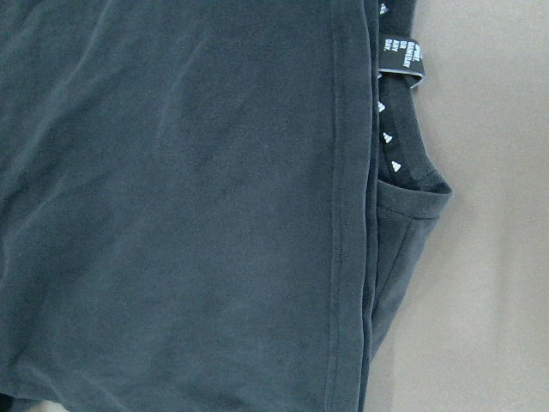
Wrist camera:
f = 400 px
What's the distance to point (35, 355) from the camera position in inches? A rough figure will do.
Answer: 12 in
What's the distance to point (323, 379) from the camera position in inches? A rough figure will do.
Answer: 10 in
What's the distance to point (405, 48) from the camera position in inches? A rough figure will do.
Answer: 9 in
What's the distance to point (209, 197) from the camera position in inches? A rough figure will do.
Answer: 10 in
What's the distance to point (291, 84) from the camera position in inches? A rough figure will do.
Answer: 10 in
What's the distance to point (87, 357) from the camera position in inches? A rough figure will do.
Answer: 12 in
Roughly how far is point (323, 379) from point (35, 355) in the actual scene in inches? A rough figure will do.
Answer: 9 in
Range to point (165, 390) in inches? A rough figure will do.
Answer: 11 in
